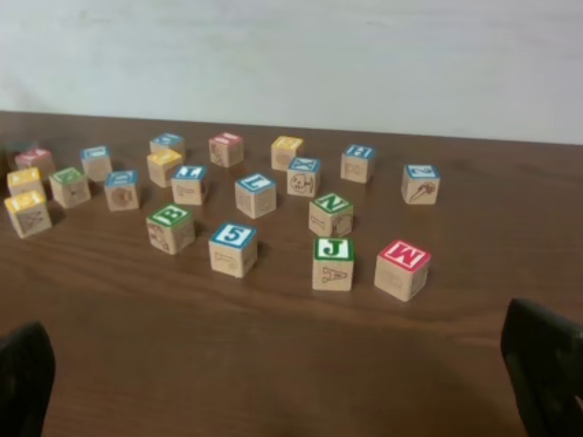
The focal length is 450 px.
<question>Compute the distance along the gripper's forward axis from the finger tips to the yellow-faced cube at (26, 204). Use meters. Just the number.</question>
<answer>0.297</answer>
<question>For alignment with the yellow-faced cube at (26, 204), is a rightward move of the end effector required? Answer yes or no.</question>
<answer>No.</answer>
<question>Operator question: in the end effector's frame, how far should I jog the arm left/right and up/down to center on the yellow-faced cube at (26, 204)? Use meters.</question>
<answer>left by 0.224; down by 0.115</answer>
